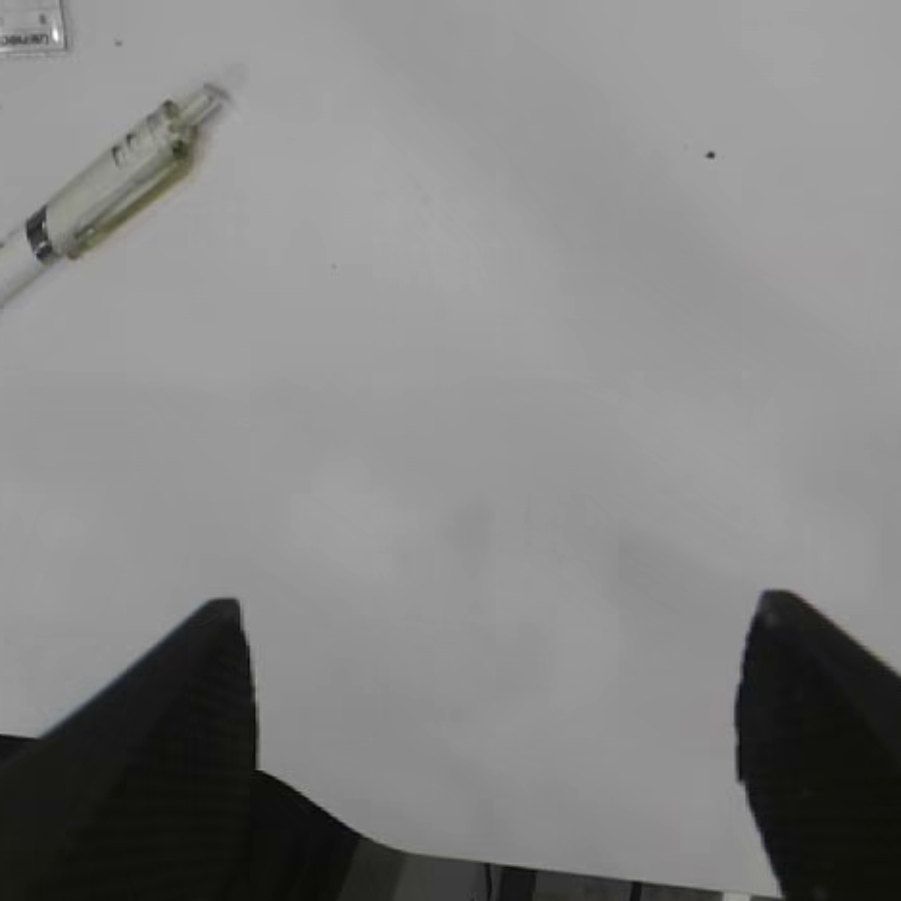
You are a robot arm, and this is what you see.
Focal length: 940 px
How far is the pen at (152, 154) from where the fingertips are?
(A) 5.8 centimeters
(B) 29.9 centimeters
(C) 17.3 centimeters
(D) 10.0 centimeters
(C) 17.3 centimeters
